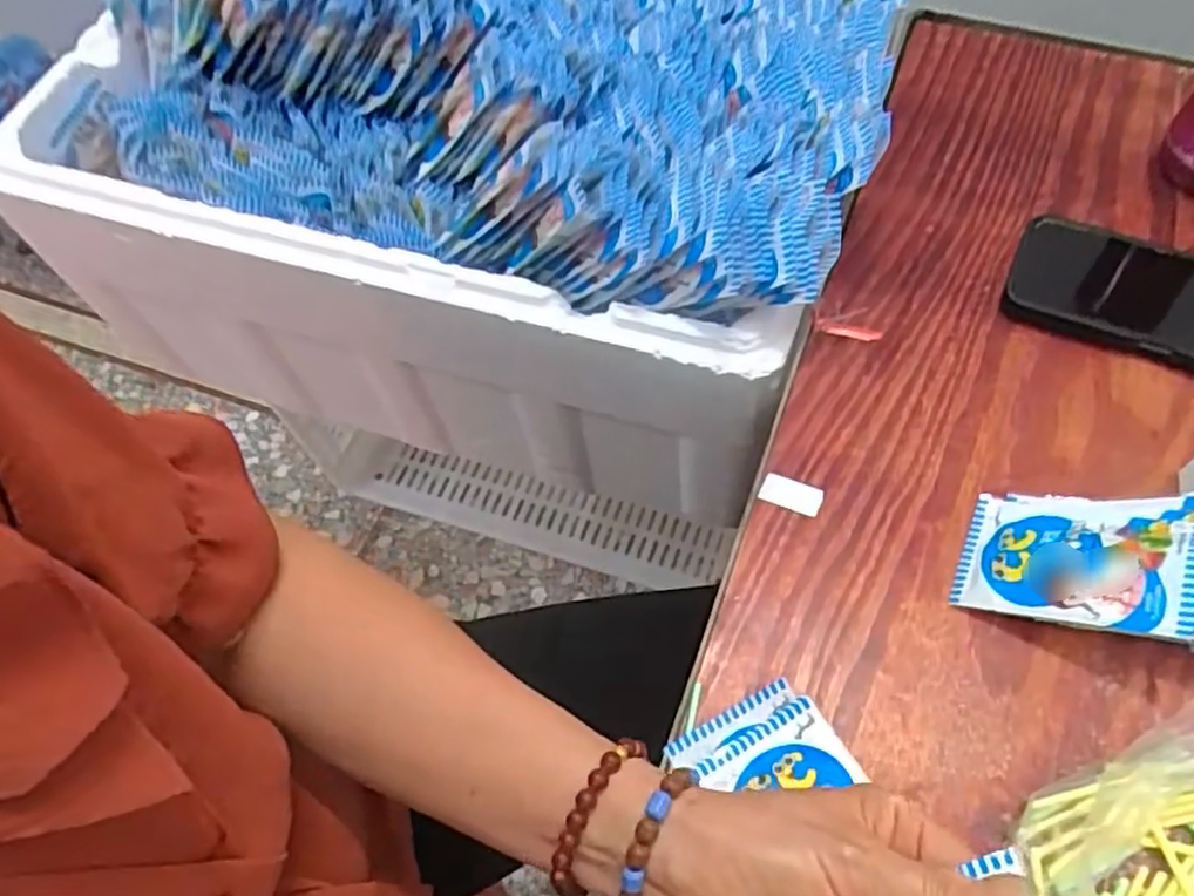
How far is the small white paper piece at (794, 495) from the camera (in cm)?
43.7
